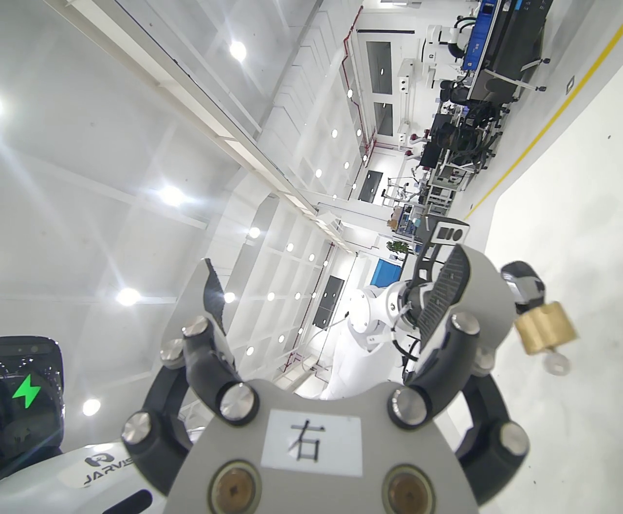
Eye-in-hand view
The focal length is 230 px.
The depth of point (x=314, y=458) is 5 cm.
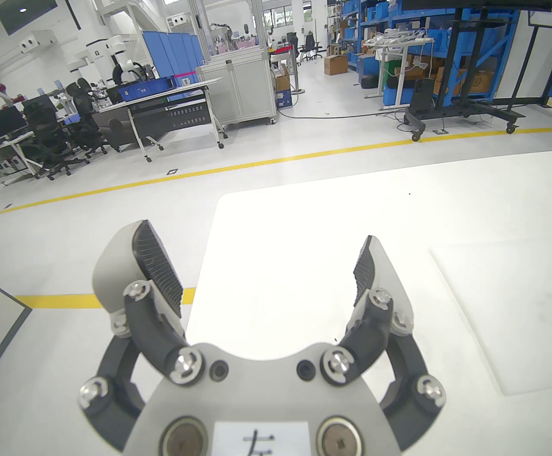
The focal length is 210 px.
The depth of point (x=419, y=370) is 7 cm.
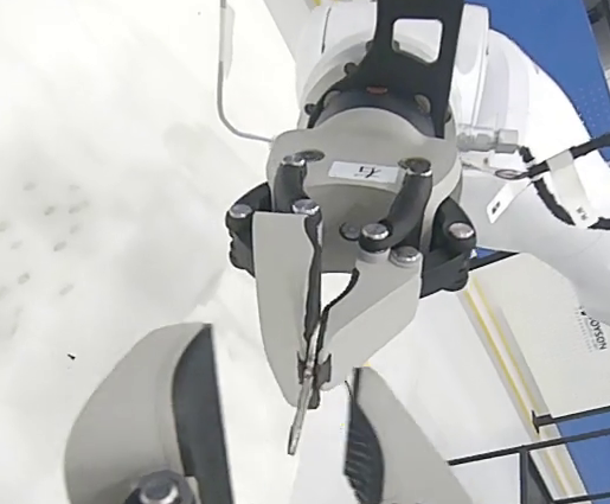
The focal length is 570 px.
The depth of point (x=410, y=18) is 23 cm.
